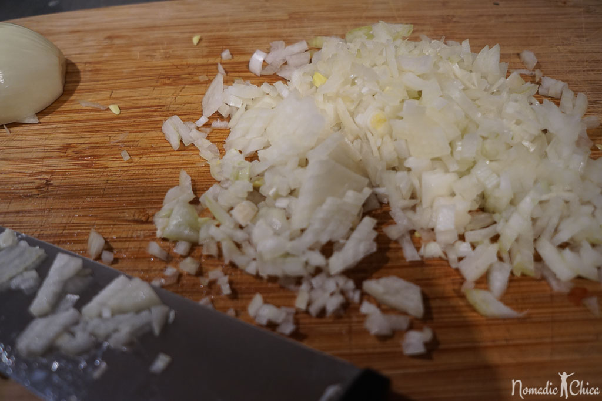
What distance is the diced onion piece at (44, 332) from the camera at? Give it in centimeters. 17.3 cm
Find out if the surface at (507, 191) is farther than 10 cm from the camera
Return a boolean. true
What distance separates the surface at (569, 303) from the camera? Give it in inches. 7.3 in
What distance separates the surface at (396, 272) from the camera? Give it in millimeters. 193 mm
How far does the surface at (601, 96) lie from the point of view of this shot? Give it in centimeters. 24.3 cm
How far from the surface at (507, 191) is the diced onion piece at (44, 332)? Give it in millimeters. 159 mm
